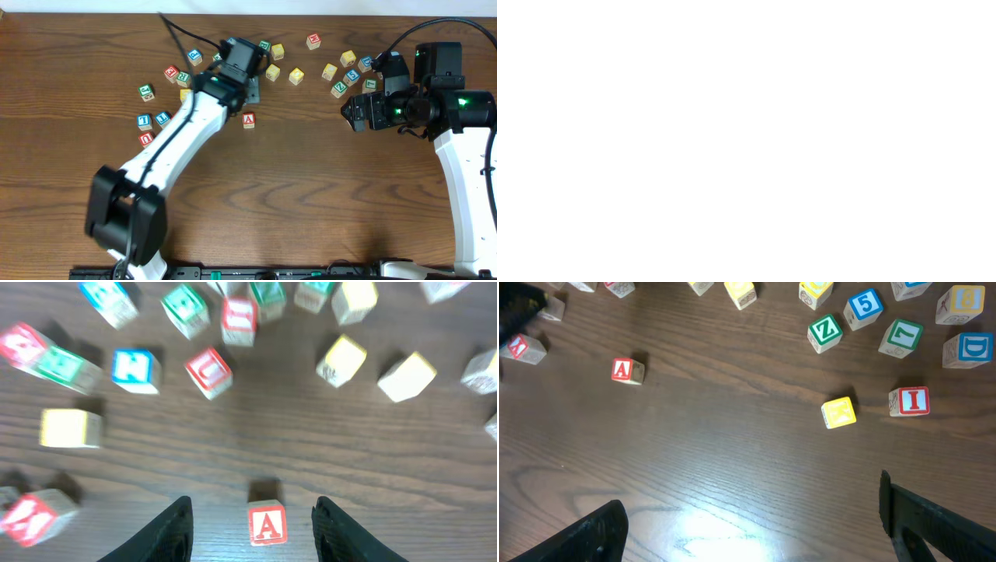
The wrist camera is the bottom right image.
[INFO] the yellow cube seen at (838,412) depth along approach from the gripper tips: 19.4 cm.
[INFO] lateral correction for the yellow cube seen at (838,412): Right.
